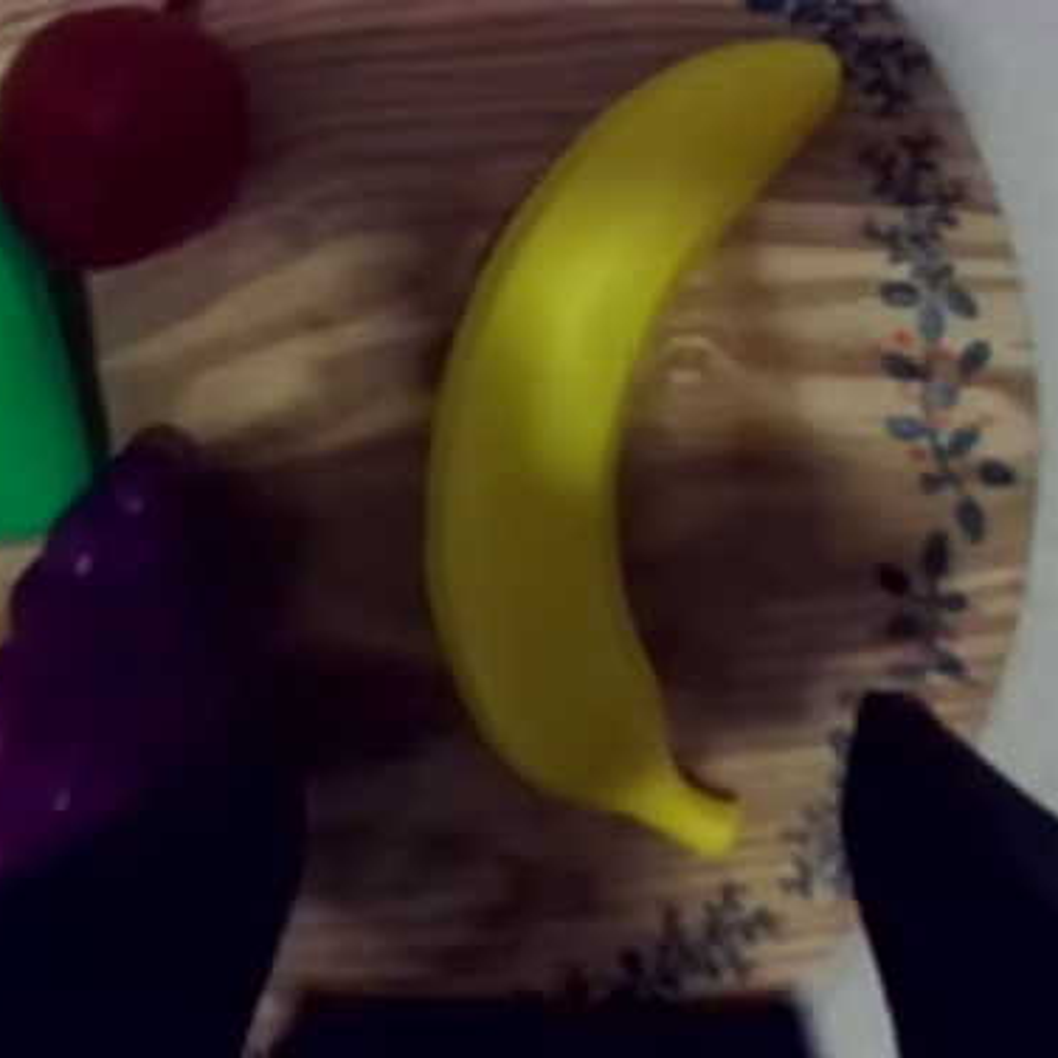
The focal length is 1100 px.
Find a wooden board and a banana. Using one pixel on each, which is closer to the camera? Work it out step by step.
Wooden board: pixel (825, 536), depth ≈ 20.4 cm
Banana: pixel (572, 423), depth ≈ 16.9 cm
Compare the depths: 16.9 < 20.4
Closer: banana
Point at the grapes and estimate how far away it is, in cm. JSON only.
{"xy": [94, 676], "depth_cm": 16.8}
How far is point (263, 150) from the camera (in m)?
0.191
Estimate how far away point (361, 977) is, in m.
0.215
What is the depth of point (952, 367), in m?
0.197
